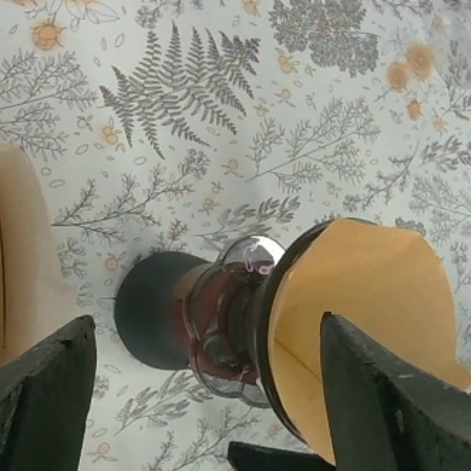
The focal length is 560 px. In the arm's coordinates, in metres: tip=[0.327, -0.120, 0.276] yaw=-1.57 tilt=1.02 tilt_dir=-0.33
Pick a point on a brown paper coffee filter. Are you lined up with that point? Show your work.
Brown paper coffee filter: at (373, 275)
Spot straight below the gripper: (30, 309)
Error right in the image ≈ 0.099 m
Error up in the image ≈ 0.018 m
Image right, in the arm's axes = (cos(yaw), sin(yaw)) = (cos(-1.57), sin(-1.57)) = (0.001, -1.000)
Image up, in the arm's axes = (-sin(yaw), cos(yaw)) = (1.000, 0.001)
Move = error right · image right + error up · image up = 0.099 · (0.001, -1.000) + 0.018 · (1.000, 0.001) = (0.018, -0.099) m
New position = tip + move = (0.327, -0.120) + (0.018, -0.099) = (0.345, -0.219) m
Distance to move = √(0.018² + (-0.099)²) = 0.101 m
Lined up (within 0.02 m)? 0.101 ≥ 0.02, so no
